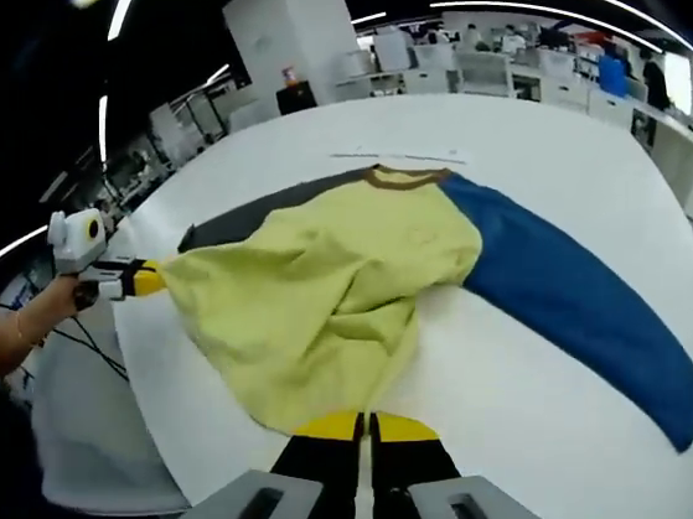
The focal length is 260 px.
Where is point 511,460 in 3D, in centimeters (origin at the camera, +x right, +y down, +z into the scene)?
(10.8, 12.8, 10.8)

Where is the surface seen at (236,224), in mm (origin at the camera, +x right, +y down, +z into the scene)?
(-203, -68, 455)

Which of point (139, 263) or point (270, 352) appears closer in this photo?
point (270, 352)

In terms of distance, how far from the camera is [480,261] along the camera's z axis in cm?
22.8

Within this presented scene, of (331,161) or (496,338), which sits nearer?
(496,338)

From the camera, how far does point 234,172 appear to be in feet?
2.414

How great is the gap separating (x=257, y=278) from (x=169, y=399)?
18.9 cm

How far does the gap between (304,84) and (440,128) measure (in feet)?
8.354

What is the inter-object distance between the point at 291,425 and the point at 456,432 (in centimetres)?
12.1

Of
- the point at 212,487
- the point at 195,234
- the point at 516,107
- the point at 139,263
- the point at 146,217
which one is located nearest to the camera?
the point at 212,487

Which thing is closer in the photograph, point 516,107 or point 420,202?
point 420,202

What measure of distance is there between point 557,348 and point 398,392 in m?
0.134

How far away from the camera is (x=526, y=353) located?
0.157 metres

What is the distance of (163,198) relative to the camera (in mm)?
1039

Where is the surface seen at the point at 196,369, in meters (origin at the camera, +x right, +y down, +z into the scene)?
(-0.174, 0.120, 0.246)

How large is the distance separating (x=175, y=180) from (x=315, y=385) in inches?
62.20

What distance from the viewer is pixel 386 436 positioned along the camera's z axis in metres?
0.079

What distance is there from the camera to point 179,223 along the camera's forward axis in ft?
2.034

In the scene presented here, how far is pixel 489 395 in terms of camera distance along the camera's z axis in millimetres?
147

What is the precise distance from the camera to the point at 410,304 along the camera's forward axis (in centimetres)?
21.1

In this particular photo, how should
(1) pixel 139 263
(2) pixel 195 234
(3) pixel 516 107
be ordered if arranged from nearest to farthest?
(1) pixel 139 263
(2) pixel 195 234
(3) pixel 516 107

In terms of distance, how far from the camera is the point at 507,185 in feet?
1.011

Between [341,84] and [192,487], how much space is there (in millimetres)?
3196
